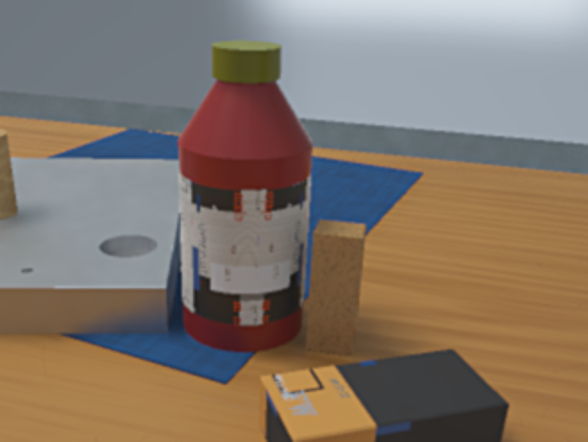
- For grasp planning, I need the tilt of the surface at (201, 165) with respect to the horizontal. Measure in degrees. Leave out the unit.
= 90
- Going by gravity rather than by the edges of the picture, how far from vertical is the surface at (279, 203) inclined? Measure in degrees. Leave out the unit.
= 0
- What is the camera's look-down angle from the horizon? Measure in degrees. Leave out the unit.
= 21
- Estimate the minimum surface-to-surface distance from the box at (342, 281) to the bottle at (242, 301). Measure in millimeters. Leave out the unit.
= 5
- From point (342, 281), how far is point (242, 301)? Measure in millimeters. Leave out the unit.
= 46
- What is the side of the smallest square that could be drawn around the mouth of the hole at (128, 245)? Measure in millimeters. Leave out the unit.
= 31
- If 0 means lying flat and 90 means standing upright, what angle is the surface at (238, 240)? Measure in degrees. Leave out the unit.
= 90
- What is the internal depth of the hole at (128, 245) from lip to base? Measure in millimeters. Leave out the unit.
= 8
